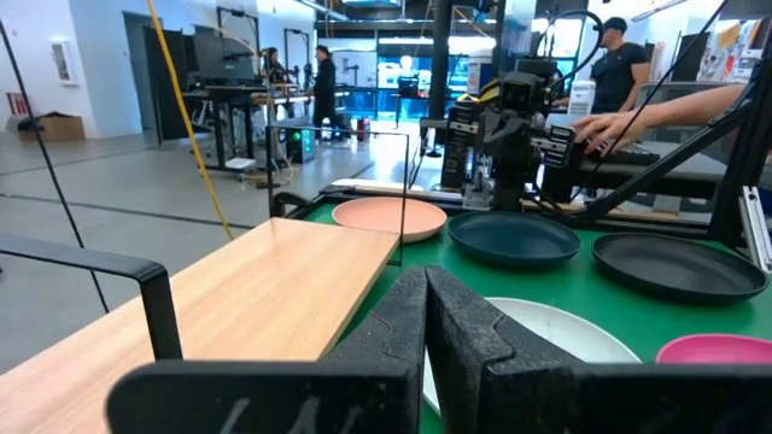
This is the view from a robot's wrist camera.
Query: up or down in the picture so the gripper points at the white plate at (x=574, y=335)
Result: Down.
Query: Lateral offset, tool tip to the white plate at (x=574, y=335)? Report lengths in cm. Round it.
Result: 17 cm to the right.
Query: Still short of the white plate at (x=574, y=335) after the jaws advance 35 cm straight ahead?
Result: No.
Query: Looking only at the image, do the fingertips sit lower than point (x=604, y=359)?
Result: No.
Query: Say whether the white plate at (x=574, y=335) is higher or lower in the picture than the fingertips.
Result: Lower.
